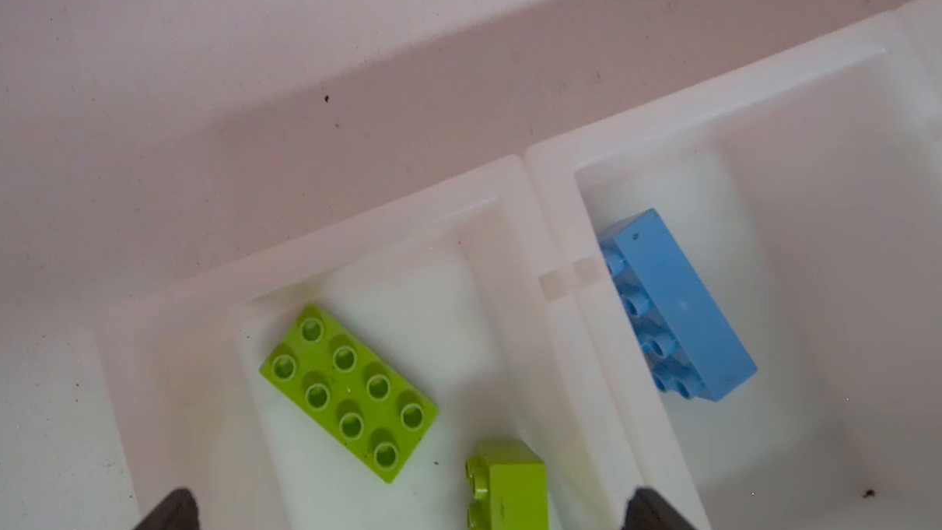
Query: Going straight to the green brick at 322,366 from the blue lego at 700,363, does the wrist move toward the image's left or right side?
Result: Left
Query: Pulling a string tight with the blue lego at 700,363 as the anchor and the green brick at 322,366 as the far end, which way does it stretch in the image, left or right?
Result: Left
